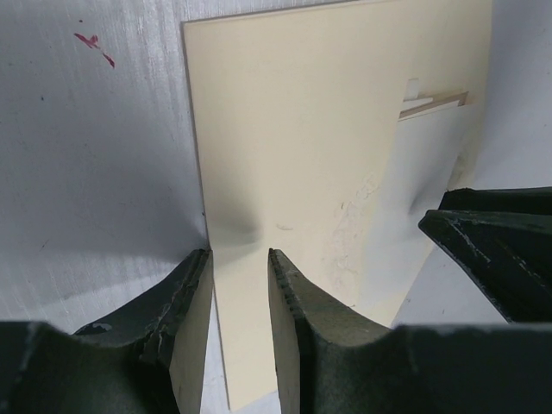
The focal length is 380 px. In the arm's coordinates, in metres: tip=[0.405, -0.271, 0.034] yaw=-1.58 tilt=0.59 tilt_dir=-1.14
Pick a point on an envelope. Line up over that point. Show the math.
Envelope: pixel (295, 129)
Where the gripper would land: (227, 242)
Error right in the picture ≈ 0.030 m
Error up in the picture ≈ 0.044 m
Picture right, in the arm's axes = (cos(yaw), sin(yaw)) = (cos(-1.58), sin(-1.58)) = (-0.009, -1.000)
Picture up, in the arm's axes = (-sin(yaw), cos(yaw)) = (1.000, -0.009)
Move = error right × picture right + error up × picture up = 0.030 × (-0.009, -1.000) + 0.044 × (1.000, -0.009) = (0.044, -0.030) m
Target = tip + move = (0.405, -0.271) + (0.044, -0.030) = (0.449, -0.301) m
Distance to move = √(0.044² + (-0.030)²) = 0.053 m
Already lined up (within 0.02 m)? 0.053 ≥ 0.02, so no
